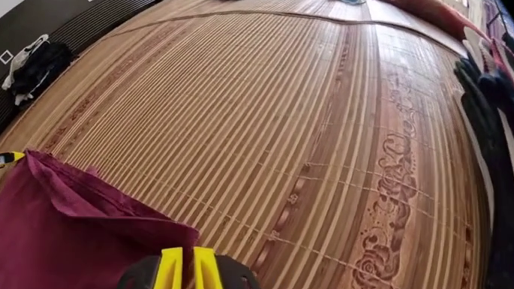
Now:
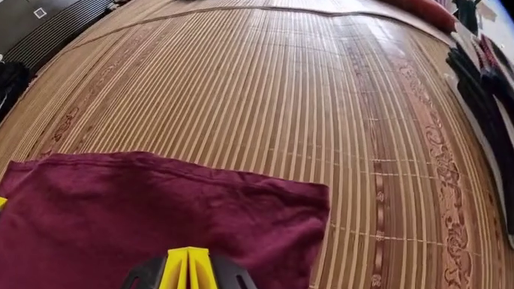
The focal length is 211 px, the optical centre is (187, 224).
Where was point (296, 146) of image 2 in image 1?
[222, 144]
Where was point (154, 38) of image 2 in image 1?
[172, 37]
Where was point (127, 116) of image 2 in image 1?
[120, 108]
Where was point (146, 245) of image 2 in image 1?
[95, 205]
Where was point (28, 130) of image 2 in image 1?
[58, 106]
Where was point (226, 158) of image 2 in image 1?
[166, 150]
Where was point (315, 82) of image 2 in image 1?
[278, 88]
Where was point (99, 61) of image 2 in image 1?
[125, 53]
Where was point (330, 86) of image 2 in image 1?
[292, 92]
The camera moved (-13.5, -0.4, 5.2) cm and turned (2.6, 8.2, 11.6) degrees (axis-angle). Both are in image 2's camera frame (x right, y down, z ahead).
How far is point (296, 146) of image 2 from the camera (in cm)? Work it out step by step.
In image 1: (222, 144)
Lens distortion: too large to triangulate
Depth: about 21.1 cm
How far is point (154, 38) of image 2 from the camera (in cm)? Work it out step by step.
In image 1: (172, 37)
Lens distortion: too large to triangulate
Depth: about 44.0 cm
